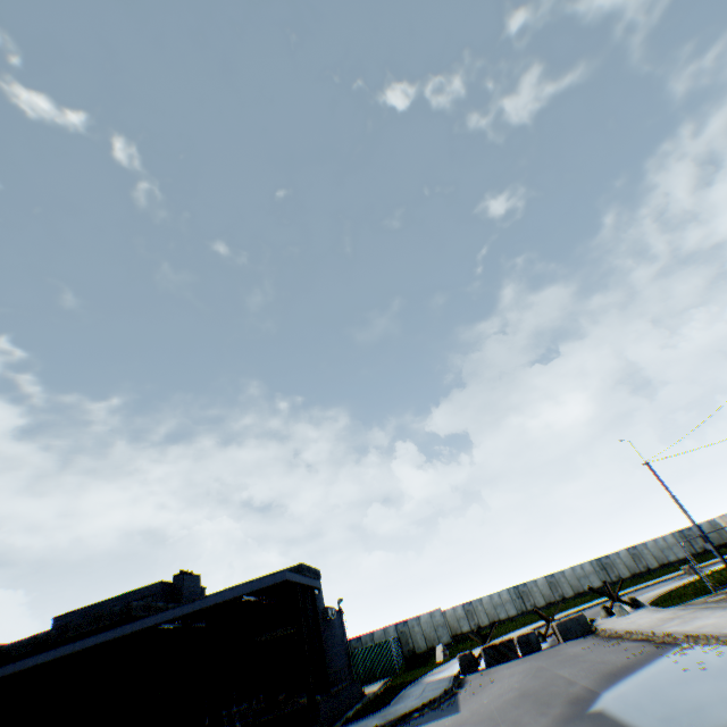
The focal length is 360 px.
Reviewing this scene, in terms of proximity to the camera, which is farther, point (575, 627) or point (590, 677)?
point (575, 627)

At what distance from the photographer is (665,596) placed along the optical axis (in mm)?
20234

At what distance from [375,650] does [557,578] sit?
93.0 ft

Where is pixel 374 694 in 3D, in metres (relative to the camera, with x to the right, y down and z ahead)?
(0.68, 20.92, 22.97)

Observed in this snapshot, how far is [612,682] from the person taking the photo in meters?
9.62

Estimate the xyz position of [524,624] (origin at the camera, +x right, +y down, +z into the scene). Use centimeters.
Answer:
(1573, 2550, 3556)

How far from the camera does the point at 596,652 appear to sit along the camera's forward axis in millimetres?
13703

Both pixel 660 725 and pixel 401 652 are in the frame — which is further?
pixel 401 652

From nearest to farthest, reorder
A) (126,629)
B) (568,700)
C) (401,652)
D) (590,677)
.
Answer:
(568,700), (590,677), (126,629), (401,652)

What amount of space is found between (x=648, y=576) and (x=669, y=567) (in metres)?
6.67

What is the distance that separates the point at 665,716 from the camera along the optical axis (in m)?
6.67

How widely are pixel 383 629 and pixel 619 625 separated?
2650cm

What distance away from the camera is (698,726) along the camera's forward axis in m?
5.92

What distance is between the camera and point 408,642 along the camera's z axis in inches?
1390

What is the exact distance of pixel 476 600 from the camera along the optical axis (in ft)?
152

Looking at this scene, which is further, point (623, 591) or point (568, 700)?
point (623, 591)

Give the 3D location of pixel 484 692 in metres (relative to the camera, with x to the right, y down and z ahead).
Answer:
(4.48, 12.19, 13.47)

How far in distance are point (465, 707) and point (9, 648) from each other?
2268 cm

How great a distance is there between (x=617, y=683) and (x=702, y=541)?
2383cm

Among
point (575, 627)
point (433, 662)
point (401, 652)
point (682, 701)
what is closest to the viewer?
point (682, 701)

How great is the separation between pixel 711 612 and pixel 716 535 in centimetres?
4740

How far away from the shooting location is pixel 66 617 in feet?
72.9

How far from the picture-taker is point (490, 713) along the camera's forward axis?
10.5m
